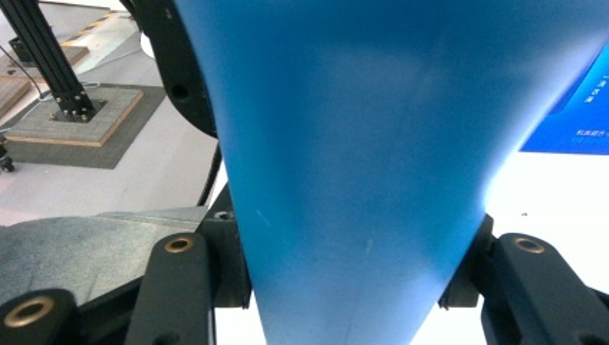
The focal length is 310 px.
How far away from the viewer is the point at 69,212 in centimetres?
107.9

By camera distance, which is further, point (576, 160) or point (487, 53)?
point (576, 160)

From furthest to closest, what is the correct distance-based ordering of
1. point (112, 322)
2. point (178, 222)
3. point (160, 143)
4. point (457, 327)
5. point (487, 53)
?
point (160, 143) → point (178, 222) → point (457, 327) → point (112, 322) → point (487, 53)

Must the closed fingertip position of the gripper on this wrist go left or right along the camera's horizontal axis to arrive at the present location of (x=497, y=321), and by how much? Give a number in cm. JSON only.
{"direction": "right", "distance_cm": 3.4}

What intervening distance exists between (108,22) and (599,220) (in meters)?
2.803

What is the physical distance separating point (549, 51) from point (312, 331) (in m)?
0.076

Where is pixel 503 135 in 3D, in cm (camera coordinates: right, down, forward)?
(2.9, -0.5, 4.4)

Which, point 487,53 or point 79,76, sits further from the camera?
point 79,76

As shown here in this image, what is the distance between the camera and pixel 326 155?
1.78 inches

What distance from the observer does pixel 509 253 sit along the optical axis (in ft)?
0.221

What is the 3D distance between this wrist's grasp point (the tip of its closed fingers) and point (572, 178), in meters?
0.288

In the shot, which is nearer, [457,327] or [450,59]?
[450,59]

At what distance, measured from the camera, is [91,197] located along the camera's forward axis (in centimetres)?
112.0

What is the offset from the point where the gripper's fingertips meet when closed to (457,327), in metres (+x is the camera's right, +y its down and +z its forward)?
(0.085, 0.088, 0.077)

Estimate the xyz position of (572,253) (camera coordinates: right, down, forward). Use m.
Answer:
(0.196, 0.060, 0.226)

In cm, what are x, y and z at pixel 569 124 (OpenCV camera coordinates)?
(24.3, -4.4, 28.3)

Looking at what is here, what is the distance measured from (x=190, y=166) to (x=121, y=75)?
880 mm

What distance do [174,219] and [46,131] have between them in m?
1.373

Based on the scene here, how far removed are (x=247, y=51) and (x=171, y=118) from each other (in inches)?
61.35

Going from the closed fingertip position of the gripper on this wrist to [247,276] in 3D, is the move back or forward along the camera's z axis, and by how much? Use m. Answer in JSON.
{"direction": "back", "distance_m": 0.033}

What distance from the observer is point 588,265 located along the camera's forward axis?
0.722 feet

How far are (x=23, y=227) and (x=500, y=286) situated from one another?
44.4cm

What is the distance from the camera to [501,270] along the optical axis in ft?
0.220

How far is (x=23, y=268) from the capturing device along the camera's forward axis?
0.991 ft

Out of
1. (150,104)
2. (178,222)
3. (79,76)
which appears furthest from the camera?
(79,76)

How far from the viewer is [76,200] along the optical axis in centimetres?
111.0

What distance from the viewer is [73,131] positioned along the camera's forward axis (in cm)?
133.3
